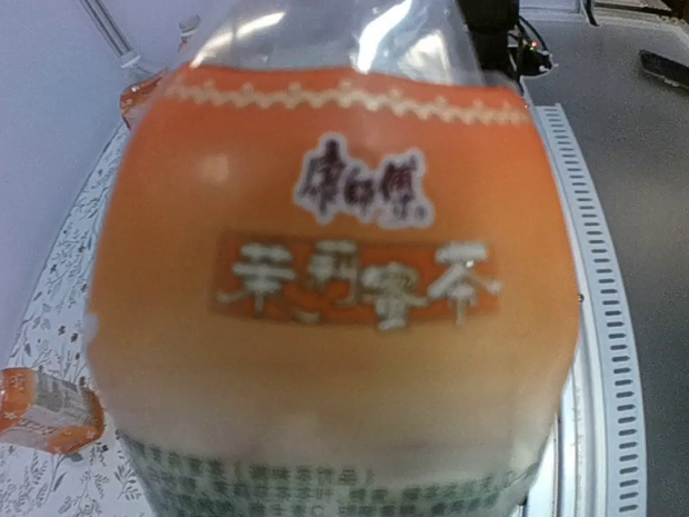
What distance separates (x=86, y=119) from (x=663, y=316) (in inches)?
39.55

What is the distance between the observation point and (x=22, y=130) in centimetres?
49.3

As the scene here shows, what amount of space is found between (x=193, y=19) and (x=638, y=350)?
571 mm

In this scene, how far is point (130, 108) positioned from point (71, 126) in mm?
288

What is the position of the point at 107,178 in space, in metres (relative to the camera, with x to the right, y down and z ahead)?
(-0.448, -0.150, 0.609)

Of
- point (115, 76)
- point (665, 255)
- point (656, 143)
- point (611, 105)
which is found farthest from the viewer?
point (115, 76)

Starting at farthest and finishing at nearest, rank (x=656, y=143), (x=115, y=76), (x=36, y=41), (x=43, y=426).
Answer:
(x=115, y=76) → (x=36, y=41) → (x=656, y=143) → (x=43, y=426)

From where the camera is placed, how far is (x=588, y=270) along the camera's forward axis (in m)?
0.316

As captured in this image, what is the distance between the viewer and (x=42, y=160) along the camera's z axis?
1.795ft

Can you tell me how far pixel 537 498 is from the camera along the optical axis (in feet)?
0.763

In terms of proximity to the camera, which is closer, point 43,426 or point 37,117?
point 43,426

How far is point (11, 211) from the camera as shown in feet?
1.590

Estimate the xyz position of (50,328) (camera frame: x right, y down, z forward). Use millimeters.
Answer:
(-449, 110, 453)

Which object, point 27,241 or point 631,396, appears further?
point 27,241

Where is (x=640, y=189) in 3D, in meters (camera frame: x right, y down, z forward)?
(0.342, -0.077, 0.341)

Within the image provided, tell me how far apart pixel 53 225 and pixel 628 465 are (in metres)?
0.905

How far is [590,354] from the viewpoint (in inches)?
10.96

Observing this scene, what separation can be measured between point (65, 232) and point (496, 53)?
77.9cm

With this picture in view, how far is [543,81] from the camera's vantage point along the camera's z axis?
463 mm

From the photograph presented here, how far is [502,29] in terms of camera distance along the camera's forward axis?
42.8 centimetres

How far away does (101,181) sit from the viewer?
0.607 meters

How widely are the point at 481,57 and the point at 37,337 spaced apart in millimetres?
801

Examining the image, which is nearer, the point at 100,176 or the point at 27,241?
the point at 27,241
